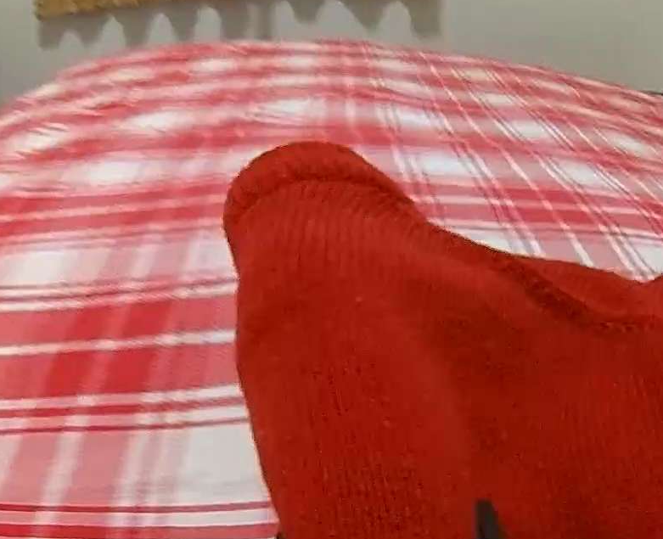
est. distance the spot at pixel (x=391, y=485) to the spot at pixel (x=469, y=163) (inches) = 19.0
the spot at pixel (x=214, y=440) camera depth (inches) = 9.2
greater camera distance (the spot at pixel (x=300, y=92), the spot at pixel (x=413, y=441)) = spot at pixel (x=300, y=92)
